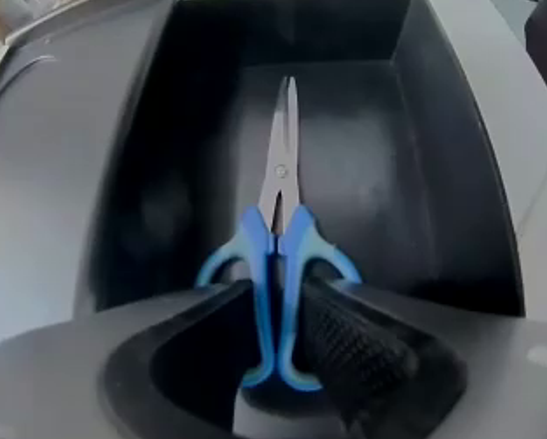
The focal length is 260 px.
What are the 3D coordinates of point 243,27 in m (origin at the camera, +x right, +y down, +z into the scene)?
(-0.019, -0.114, 0.130)

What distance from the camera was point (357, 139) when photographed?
0.521 ft

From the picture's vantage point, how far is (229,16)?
0.121m

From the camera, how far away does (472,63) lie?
13.9cm

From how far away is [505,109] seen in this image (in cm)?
13.0

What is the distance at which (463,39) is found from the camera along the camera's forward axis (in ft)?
0.468

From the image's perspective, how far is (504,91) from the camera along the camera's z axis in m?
0.131

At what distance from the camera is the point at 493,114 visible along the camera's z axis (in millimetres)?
132

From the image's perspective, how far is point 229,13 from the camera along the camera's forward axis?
0.389 ft
